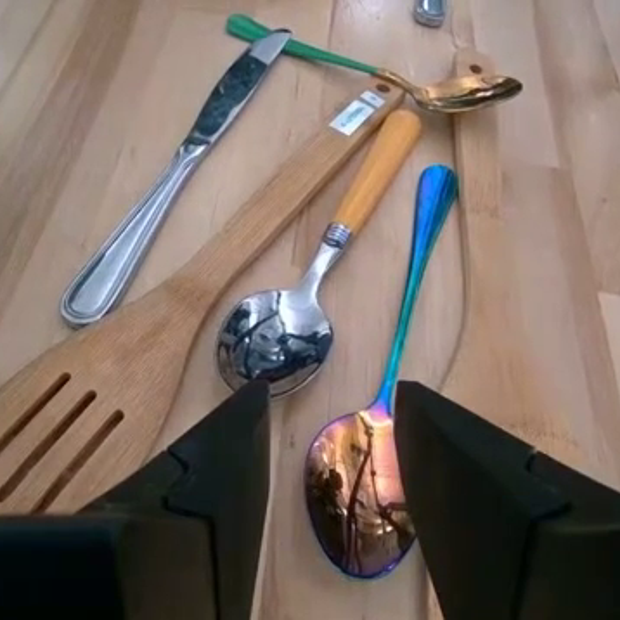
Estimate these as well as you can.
> If someone looked at this image through the back of the sheet, on which side of the wooden slotted spatula located at x=59, y=435 would they see the spoon located at x=359, y=515, left or right?
Options: left | right
left
> First claim: the orange handle located at x=397, y=135 is nearer the camera than the spoon located at x=359, y=515. Second claim: the spoon located at x=359, y=515 is nearer the camera than the orange handle located at x=397, y=135. Which is false, the second claim or the first claim?
Options: the second claim | the first claim
the first claim
> A person faces the camera. To push the spoon located at x=359, y=515 toward the wooden slotted spatula located at x=59, y=435, which way should they slide it, their left or right?
Options: right | left
right
